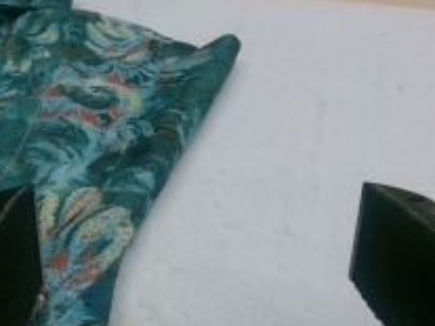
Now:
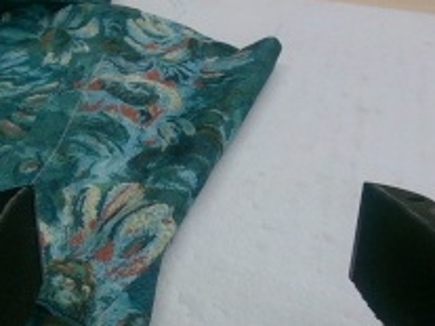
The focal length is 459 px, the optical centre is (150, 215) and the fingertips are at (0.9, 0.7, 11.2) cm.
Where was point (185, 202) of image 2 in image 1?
[144, 205]
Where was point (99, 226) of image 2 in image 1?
[56, 232]
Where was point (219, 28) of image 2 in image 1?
[179, 28]
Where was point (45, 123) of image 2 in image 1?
[3, 131]
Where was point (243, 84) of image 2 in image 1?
[201, 82]
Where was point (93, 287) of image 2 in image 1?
[47, 295]
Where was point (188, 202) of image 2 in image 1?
[146, 204]
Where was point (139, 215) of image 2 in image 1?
[95, 220]
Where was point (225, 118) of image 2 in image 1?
[184, 118]
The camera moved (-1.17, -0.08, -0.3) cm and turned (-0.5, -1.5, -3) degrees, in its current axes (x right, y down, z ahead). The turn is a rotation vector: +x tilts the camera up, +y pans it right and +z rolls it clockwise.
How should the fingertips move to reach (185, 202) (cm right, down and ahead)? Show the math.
Match in image 1: (144, 205)
Lens distortion: small
With the camera's turn undone = (144, 205) rotated by (0.5, 1.5, 3) degrees = (157, 201)
Parallax in x = 157 - 185 = -28 px
Pixels from centre = 157 - 150 = 7 px
Depth = (focal length * move right - pixels from centre * move ahead) / parallax = (459 * (-1.17) - 7 * (-0.3)) / (-28) = (-537.03 - (-2.1)) / (-28) = -534.93 / (-28) = 19.1 cm
Right of the camera = (x - centre x) * depth / focal length = (185 - 150) * 19.1 / 459 = 1.5 cm
Down from the camera = (y - centre y) * depth / focal length = (202 - 215) * 19.1 / 459 = -0.5 cm
From the fingertips = (right, down, depth) - fingertips = (1.5, -0.5, 19.1) - (0.9, 0.7, 11.2) = (0.6, -1.2, 7.9) cm
Between the fingers? no
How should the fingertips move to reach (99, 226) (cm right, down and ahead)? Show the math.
Match in image 1: (56, 232)
Lens distortion: small
With the camera's turn undone = (56, 232) rotated by (0.5, 1.5, 3) degrees = (68, 223)
Parallax in x = 68 - 99 = -31 px
Pixels from centre = 68 - 150 = -82 px
Depth = (focal length * move right - pixels from centre * move ahead) / parallax = (459 * (-1.17) - (-82) * (-0.3)) / (-31) = (-537.03 - 24.6) / (-31) = -561.63 / (-31) = 18.1 cm
Right of the camera = (x - centre x) * depth / focal length = (99 - 150) * 18.1 / 459 = -2.0 cm
Down from the camera = (y - centre y) * depth / focal length = (226 - 215) * 18.1 / 459 = 0.4 cm
From the fingertips = (right, down, depth) - fingertips = (-2.0, 0.4, 18.1) - (0.9, 0.7, 11.2) = (-2.9, -0.3, 6.9) cm
Between the fingers? no
